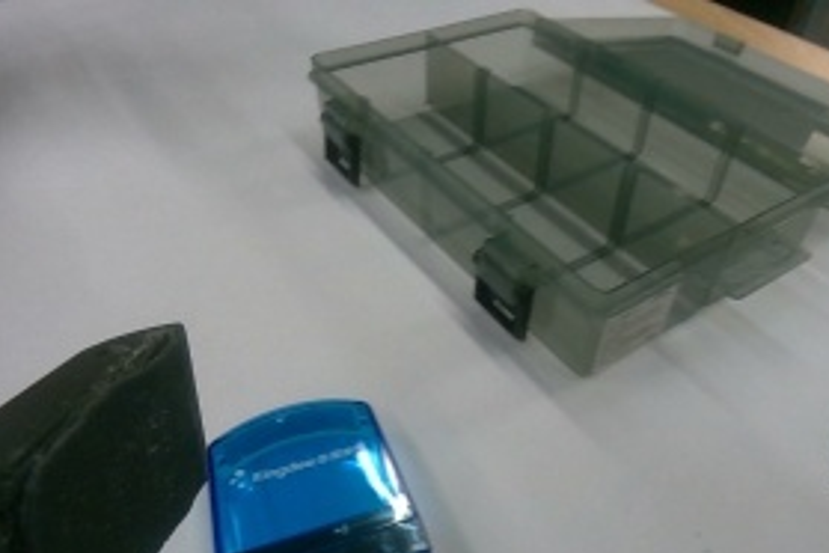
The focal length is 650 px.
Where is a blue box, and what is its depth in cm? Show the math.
Location: (313, 521)
Opposite edges: (215, 548), (402, 481)
Apparent size = sqrt((402 - 215)^2 + (548 - 481)^2) = 199 px
Physical size: about 4.8 cm
Depth = focal length * physical size / apparent size = 650 * 4.8 / 199 = 15.7 cm
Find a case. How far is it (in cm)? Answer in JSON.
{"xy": [589, 165], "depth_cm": 26.8}
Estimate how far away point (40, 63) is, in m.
0.382
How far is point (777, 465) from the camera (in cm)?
20.2
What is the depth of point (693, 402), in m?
0.219
